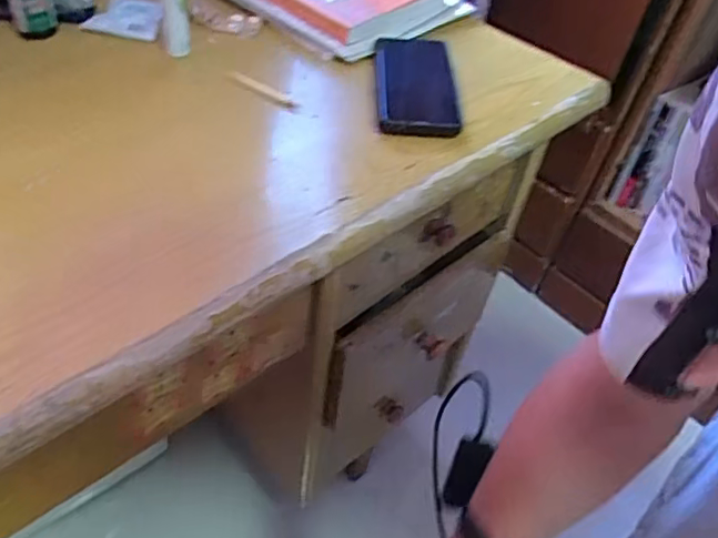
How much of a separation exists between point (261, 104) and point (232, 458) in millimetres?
707

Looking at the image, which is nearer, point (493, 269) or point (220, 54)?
point (220, 54)

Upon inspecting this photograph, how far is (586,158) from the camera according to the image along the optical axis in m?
1.291

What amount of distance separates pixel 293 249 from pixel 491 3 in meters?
0.985

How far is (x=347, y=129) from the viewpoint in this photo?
1.925 ft

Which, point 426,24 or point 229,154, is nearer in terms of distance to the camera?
point 229,154

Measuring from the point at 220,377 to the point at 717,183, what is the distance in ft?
1.399

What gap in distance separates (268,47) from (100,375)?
1.431 feet

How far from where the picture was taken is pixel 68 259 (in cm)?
42.9

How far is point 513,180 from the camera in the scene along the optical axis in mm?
792

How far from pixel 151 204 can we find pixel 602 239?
115.5 centimetres

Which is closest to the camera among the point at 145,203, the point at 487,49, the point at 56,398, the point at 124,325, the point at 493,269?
the point at 56,398

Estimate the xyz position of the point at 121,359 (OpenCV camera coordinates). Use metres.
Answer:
(-0.156, 0.060, 0.391)

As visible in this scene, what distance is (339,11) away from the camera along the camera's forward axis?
2.260ft

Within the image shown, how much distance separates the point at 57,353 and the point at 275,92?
350mm

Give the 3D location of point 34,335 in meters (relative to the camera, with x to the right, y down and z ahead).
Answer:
(-0.215, 0.044, 0.389)

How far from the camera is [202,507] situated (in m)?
1.070

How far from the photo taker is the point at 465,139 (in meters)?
0.594

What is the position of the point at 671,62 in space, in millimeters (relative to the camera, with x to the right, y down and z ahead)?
(547, -365, 1187)

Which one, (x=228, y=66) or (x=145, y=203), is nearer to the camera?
(x=145, y=203)

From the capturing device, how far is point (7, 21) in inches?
26.57

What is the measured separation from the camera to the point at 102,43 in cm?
65.2

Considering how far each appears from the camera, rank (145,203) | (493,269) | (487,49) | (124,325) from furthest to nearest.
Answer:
1. (493,269)
2. (487,49)
3. (145,203)
4. (124,325)
